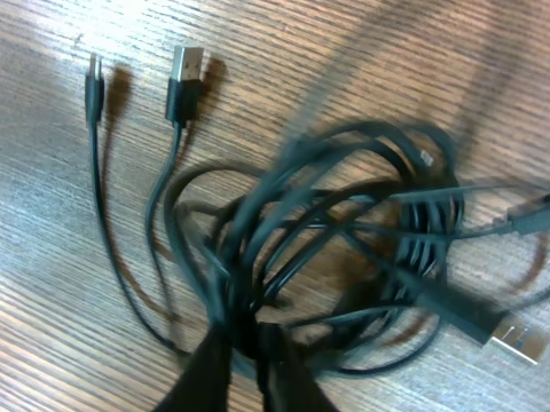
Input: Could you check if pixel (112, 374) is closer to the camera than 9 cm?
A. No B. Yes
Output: A. No
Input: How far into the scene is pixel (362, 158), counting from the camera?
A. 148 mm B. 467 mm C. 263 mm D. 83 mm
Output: A. 148 mm
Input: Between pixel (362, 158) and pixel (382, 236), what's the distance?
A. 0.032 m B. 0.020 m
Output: A. 0.032 m
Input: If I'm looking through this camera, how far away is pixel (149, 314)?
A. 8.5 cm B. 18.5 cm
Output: B. 18.5 cm
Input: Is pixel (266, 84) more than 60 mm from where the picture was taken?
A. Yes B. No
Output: A. Yes
